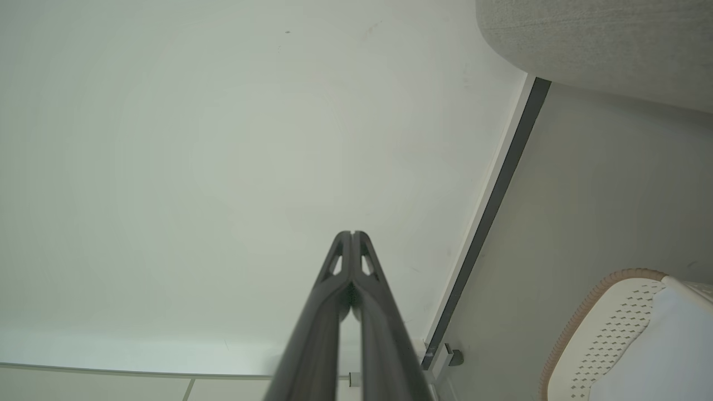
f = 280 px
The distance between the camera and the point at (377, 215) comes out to 78 centimeters.
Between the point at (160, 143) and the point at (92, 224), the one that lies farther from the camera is the point at (92, 224).
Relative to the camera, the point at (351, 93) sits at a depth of 61 centimeters.
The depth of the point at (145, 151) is 64 centimeters.
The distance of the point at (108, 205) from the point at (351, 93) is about 71 centimeters.
